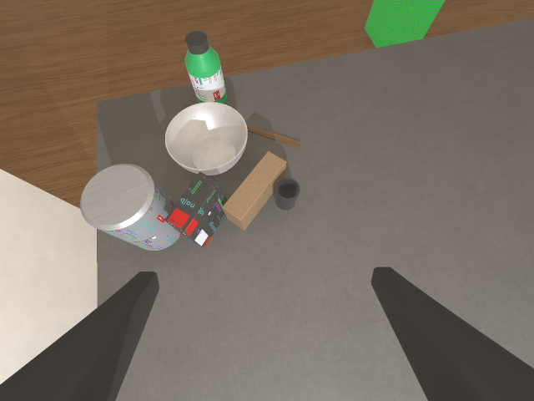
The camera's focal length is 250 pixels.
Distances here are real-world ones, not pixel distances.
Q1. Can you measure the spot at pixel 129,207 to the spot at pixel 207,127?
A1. 19.6 cm

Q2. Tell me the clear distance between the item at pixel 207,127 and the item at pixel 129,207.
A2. 3.9 cm

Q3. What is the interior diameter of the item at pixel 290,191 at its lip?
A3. 2.7 cm

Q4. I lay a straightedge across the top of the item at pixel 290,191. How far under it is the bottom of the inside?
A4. 3.2 cm

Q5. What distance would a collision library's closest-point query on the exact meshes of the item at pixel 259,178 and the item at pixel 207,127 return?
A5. 2.6 cm

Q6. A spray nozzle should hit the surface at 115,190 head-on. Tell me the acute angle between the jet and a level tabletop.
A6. 90°

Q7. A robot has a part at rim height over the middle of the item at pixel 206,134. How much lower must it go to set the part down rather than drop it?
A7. 5.1 cm

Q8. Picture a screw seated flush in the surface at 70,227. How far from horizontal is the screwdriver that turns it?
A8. 0°

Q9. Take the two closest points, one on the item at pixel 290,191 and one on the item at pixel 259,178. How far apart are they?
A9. 0.5 cm

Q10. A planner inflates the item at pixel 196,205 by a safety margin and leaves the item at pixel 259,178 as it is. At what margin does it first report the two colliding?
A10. 0.6 cm

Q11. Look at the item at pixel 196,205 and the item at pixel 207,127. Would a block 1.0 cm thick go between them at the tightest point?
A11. yes

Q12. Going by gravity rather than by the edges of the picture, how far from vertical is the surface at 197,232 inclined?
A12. 0°

